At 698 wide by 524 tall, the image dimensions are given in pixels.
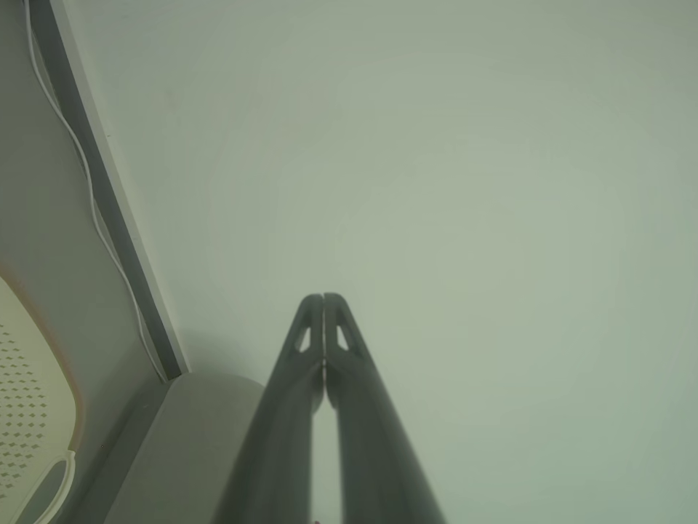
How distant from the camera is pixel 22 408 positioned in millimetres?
433

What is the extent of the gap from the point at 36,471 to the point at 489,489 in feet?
4.08

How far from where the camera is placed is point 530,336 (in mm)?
869

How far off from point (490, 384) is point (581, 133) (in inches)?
24.69

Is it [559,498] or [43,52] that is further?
[559,498]

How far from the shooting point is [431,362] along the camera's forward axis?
0.92 metres

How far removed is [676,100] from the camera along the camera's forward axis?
0.63 metres

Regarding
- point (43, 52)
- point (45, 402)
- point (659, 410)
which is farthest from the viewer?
point (659, 410)

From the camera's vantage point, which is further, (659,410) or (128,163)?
(659,410)

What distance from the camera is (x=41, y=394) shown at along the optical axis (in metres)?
0.43

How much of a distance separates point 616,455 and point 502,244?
0.83 meters

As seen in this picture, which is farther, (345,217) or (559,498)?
(559,498)

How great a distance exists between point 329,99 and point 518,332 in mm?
676

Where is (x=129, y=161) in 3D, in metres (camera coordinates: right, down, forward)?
(-0.442, -0.206, 0.701)

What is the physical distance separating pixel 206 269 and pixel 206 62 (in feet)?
1.39

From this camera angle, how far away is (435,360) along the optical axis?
0.91 meters

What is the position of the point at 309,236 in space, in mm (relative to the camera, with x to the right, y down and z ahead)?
(-83, -56, 766)

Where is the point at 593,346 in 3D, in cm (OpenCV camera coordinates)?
(59.7, 20.5, 87.2)

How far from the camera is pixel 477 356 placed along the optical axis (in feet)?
2.96

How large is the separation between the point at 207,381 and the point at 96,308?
28.3 centimetres

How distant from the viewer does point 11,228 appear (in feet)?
1.70

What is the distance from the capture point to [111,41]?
0.60m

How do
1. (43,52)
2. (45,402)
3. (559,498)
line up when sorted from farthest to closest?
(559,498) → (43,52) → (45,402)
